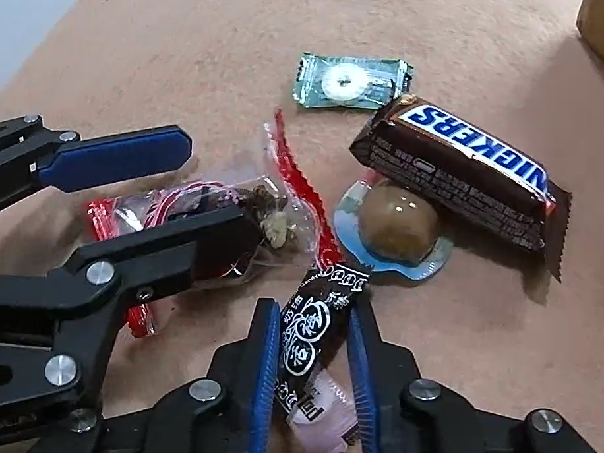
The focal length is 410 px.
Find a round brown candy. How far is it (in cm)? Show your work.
Position in the image: (398, 227)
Endpoints: (359, 208), (434, 244)
Span in the image = sqrt((434 - 359)^2 + (244 - 208)^2) = 83 px
True span ≈ 2.6 cm
Depth = focal length * true span / span in the image = 410 * 2.6 / 83 = 12.8 cm
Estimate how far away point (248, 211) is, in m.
0.118
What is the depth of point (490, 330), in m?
0.114
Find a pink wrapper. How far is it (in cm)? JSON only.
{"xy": [325, 419], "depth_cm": 10.8}
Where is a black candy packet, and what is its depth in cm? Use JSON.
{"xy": [312, 333], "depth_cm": 11.2}
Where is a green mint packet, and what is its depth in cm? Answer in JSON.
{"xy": [348, 83], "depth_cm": 15.4}
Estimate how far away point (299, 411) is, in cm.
11.0
